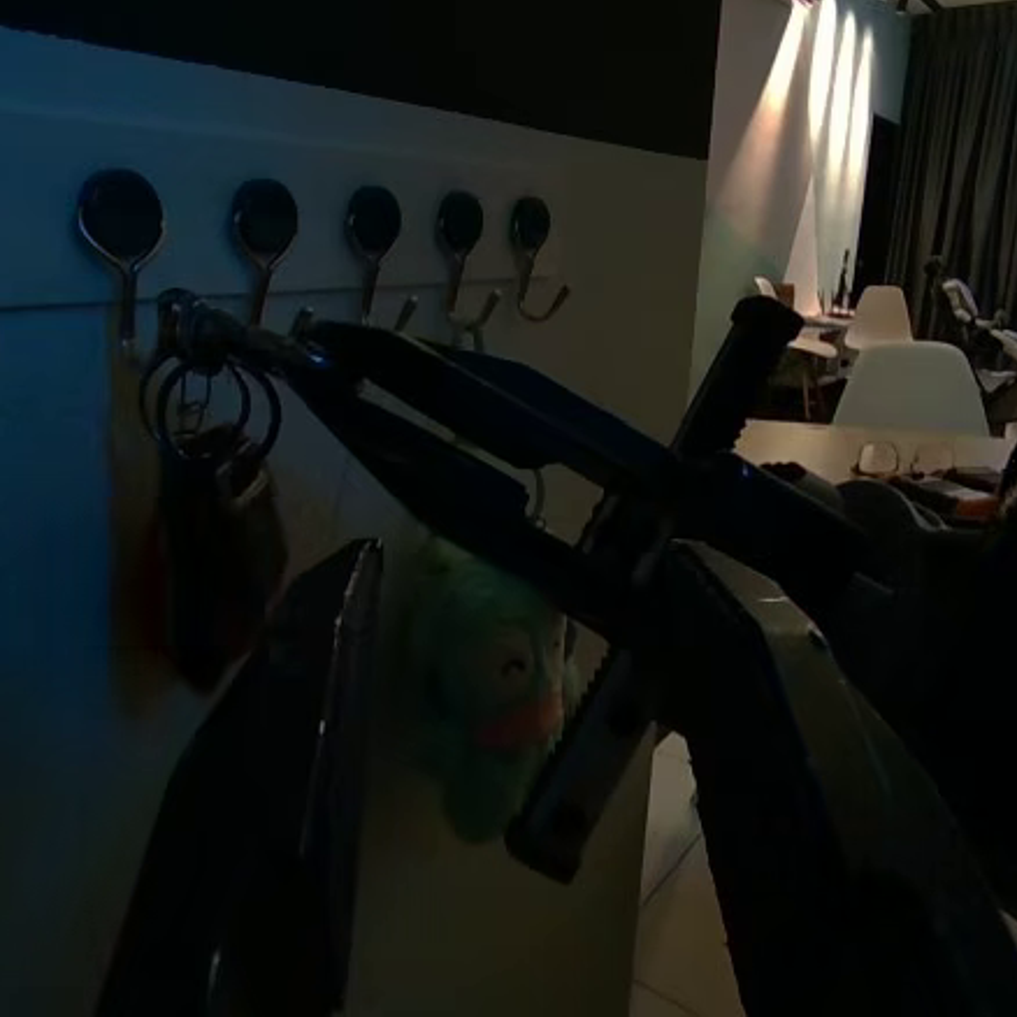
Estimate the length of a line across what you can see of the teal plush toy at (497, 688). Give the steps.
Physical size ≈ 5.6 cm
Endpoints: (413, 692), (567, 686)
Apparent size = sqrt((567 - 413)^2 + (692 - 686)^2) = 154 px
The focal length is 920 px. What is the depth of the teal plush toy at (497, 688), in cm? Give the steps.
Depth = focal length * physical size / apparent size = 920 * 5.6 / 154 = 33.5 cm
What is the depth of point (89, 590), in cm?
21.6
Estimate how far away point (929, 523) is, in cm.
15.3
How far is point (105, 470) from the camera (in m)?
0.215
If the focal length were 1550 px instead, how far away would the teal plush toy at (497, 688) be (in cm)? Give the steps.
Depth = focal length * physical size / apparent size = 1550 * 5.6 / 154 = 56.4 cm
